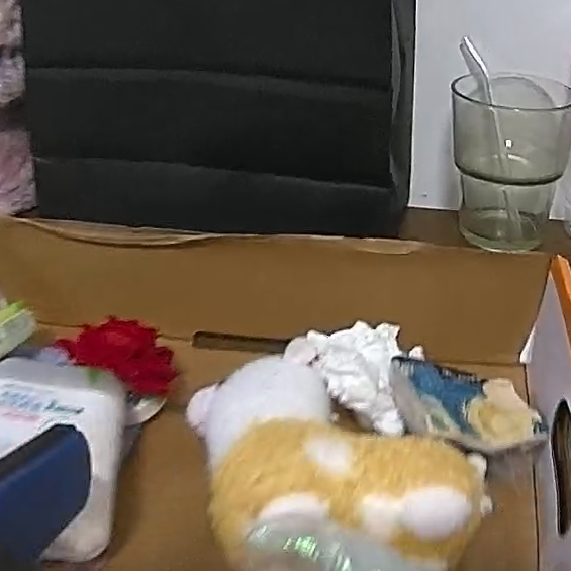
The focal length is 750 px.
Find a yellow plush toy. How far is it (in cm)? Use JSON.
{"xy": [416, 495], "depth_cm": 25.6}
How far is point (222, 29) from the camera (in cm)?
43.4
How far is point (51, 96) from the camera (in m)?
0.478
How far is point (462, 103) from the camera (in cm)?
47.6
